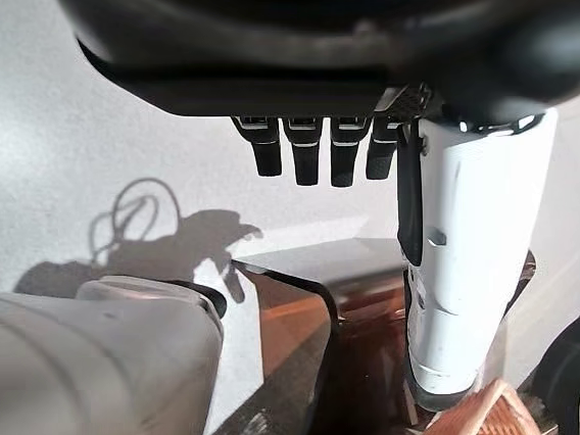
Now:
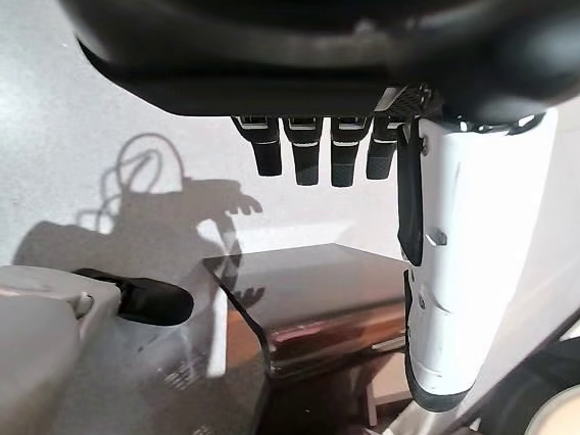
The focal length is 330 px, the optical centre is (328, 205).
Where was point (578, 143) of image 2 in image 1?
[576, 131]
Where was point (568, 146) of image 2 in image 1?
[567, 134]
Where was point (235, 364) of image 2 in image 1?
[272, 363]
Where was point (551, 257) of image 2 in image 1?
[567, 242]
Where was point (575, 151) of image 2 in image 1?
[574, 139]
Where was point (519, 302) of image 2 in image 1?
[542, 289]
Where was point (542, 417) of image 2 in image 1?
out of view
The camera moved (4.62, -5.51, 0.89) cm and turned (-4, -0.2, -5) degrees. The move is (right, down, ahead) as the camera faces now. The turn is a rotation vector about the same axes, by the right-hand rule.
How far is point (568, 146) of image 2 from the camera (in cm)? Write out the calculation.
Same point in image 1: (567, 134)
Lens distortion: small
With the camera's turn undone = (567, 134) rotated by (4, 0.2, 5) degrees = (579, 131)
Parallax in y = 131 - 146 = -15 px
Pixels from centre = 131 - 205 = -74 px
Depth = (focal length * move down - pixels from centre * move ahead) / parallax = (330 * (-5.51) - (-74) * 0.89) / (-15) = (-1818.3 - (-65.86)) / (-15) = -1752.44 / (-15) = 116.8 cm
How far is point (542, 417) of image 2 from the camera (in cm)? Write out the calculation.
Same point in image 1: out of view, so can't triangulate
Depth by eye ~ 43.5 cm
